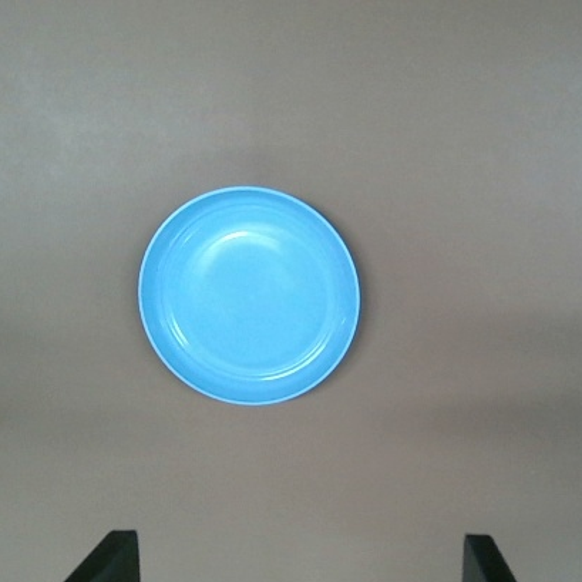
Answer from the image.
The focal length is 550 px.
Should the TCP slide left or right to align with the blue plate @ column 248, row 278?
Left.

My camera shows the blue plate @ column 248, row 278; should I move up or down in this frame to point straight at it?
Up.

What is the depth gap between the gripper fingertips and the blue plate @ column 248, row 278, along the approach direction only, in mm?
354 mm.

